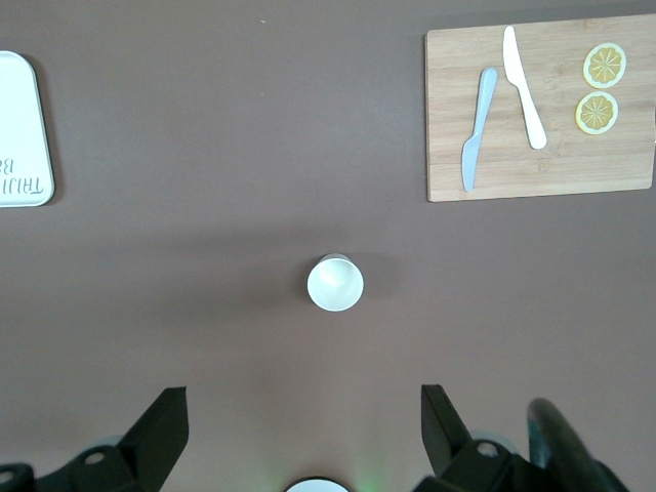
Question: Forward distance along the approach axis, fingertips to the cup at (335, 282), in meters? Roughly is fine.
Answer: 0.42 m

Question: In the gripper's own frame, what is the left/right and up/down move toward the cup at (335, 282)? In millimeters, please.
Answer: 22 mm to the right, 39 mm down

